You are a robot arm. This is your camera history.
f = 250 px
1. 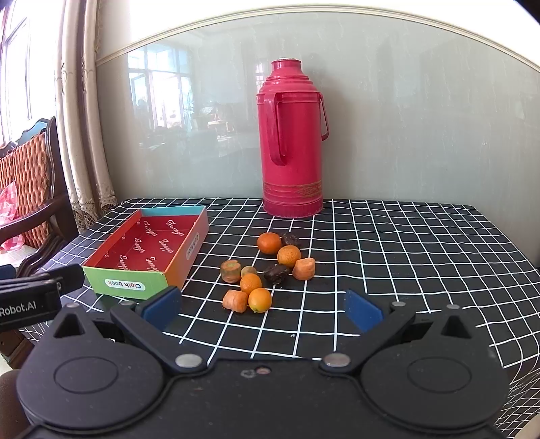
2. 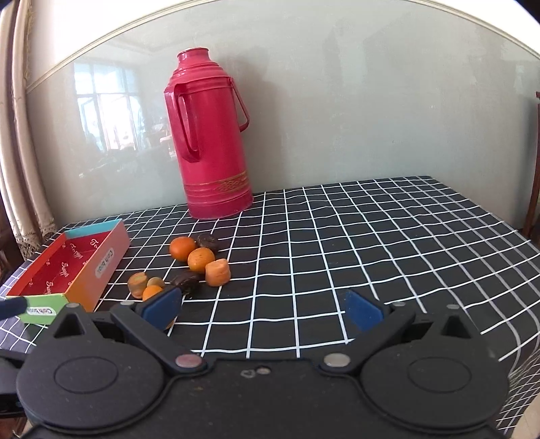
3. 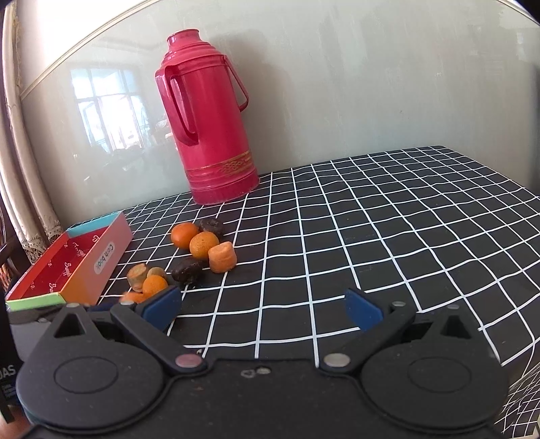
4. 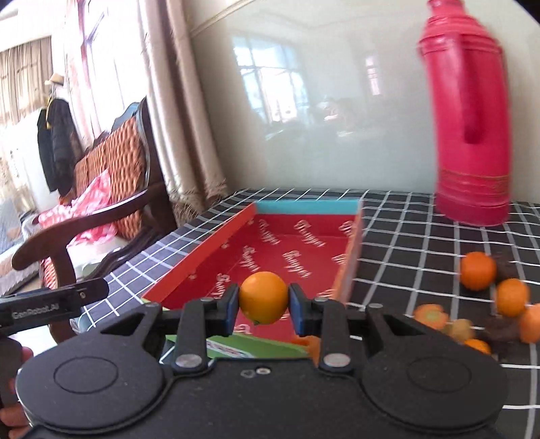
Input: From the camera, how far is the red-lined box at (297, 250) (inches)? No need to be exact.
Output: 14 in
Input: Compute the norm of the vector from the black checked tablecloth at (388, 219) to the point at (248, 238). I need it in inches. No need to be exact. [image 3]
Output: 8 in
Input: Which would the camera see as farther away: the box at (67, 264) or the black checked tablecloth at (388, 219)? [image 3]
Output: the box
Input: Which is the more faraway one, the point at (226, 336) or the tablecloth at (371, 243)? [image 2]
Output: the tablecloth at (371, 243)
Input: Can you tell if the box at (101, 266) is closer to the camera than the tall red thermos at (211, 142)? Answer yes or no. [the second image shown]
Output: yes
